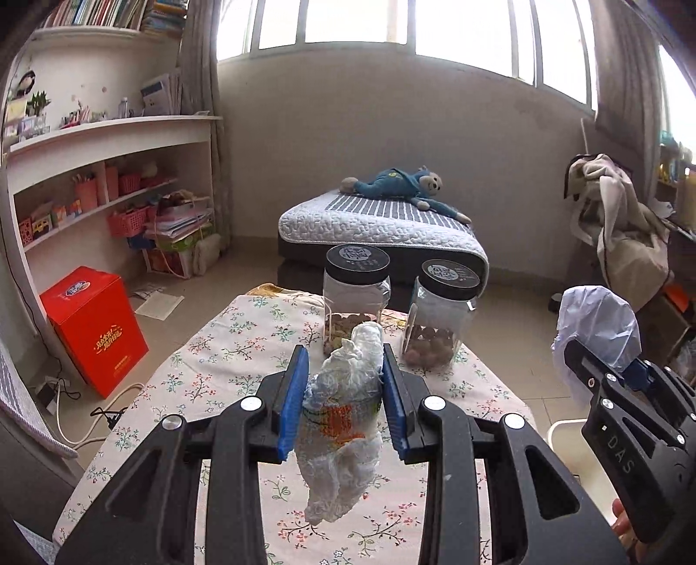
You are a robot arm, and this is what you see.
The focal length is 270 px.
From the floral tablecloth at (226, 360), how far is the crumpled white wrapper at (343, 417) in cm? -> 36.4
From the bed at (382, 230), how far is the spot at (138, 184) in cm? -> 109.5
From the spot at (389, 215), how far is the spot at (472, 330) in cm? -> 54.1
